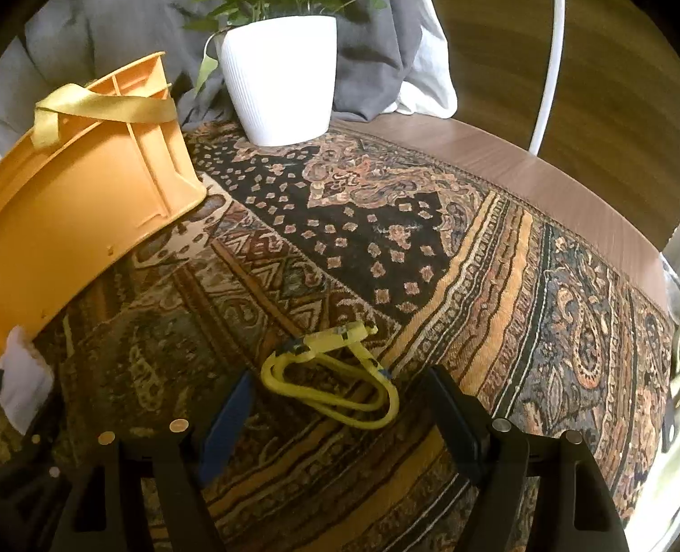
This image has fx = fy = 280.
Depth reading at point <306, 487>? Round it. Spell it out.
Answer:
Nine centimetres
Depth reading at point <366, 505>? Round it. Spell it out.
Answer:
Eight centimetres
Depth reading at point <293, 241>? Round it. Spell it out.
Answer:
Eighteen centimetres
Depth reading at point <158, 482>? Round it. Spell it out.
Answer:
Four centimetres
Depth reading at point <218, 121>? Round it. Spell it out.
Answer:
Thirty-four centimetres
Depth reading at point <200, 322>? Round it. Spell it out.
Answer:
Fourteen centimetres
What's the depth of point <214, 142> in this frame? Round it. Spell it out.
Answer:
Thirty-two centimetres
